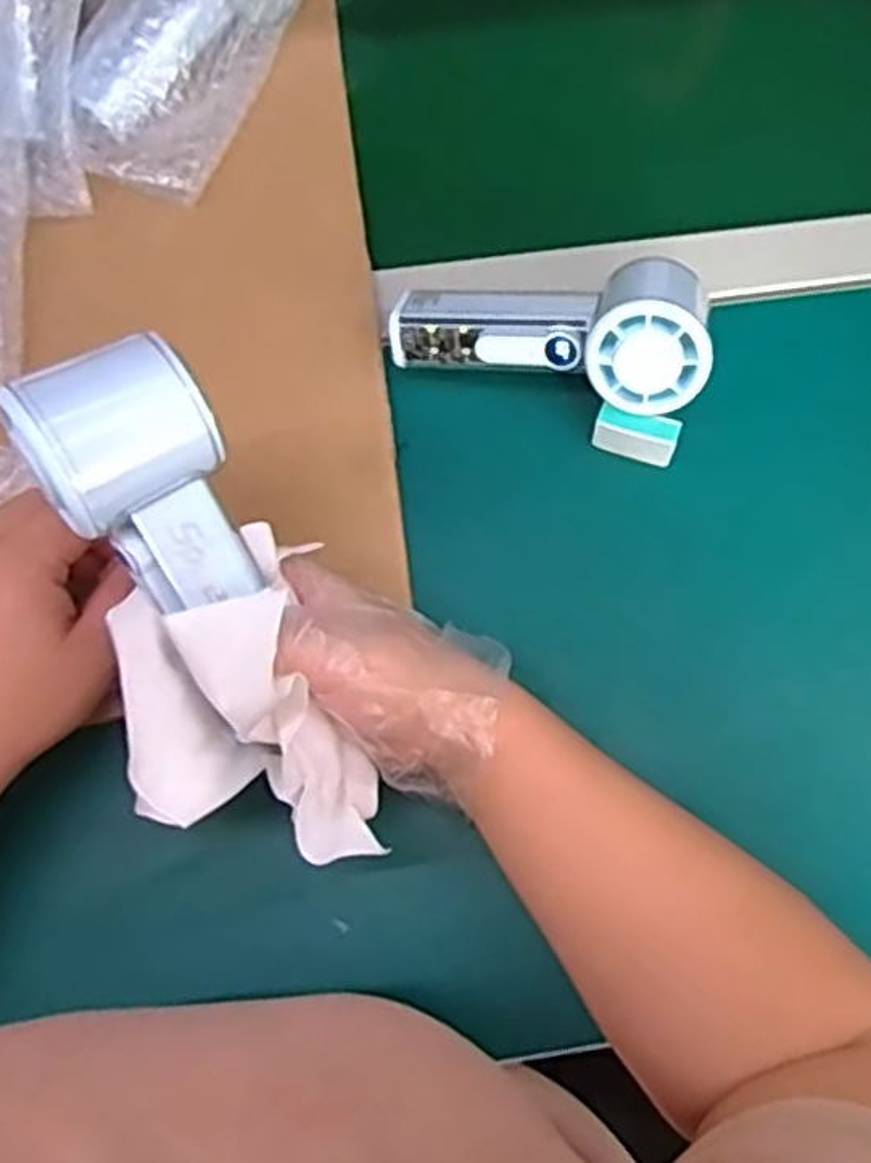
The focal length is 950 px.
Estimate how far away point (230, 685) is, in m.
0.319
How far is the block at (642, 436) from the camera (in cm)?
47.2
